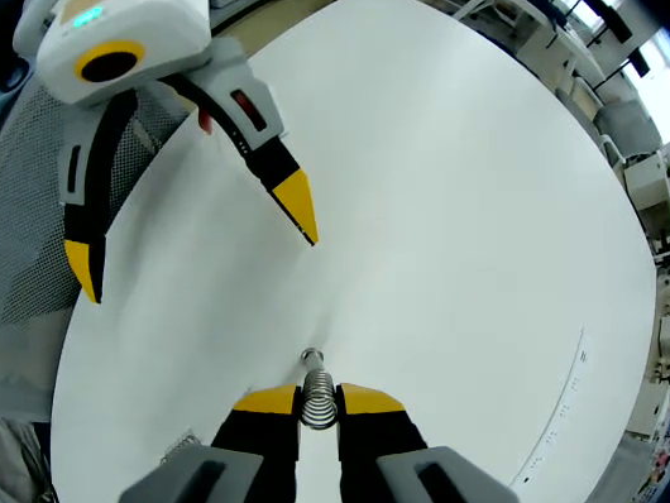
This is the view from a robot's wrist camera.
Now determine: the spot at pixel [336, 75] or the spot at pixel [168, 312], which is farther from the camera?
spot at pixel [336, 75]
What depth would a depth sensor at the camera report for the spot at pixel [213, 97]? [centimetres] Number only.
10.6
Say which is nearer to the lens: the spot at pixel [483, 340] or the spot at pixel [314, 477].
spot at pixel [314, 477]
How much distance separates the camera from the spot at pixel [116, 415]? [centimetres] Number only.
15.7
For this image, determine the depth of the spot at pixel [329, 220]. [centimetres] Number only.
22.3
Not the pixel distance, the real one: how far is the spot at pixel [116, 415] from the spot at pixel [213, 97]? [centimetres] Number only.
28.8
